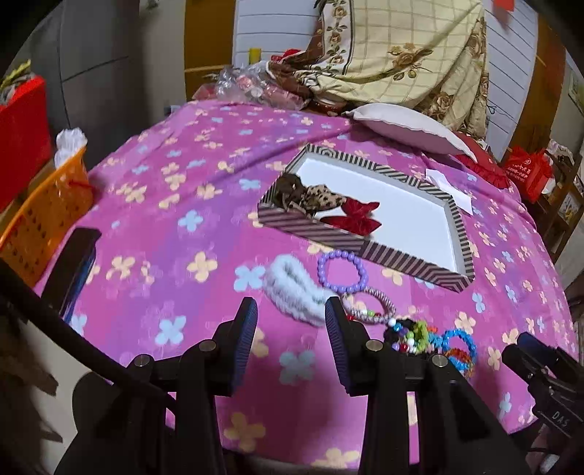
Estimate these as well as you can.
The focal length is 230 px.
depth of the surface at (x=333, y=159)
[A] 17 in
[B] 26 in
[A]
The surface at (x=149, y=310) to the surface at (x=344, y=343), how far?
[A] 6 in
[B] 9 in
[B]
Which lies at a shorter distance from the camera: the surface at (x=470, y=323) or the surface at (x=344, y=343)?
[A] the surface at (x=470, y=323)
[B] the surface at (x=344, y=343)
[B]
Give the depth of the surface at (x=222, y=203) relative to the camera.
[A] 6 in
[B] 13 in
[B]
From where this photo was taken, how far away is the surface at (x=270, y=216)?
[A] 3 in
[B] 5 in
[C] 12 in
[C]
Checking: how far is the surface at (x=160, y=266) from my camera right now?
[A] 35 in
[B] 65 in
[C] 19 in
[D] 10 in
[D]
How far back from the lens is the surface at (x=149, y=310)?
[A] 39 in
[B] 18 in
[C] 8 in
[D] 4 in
[C]
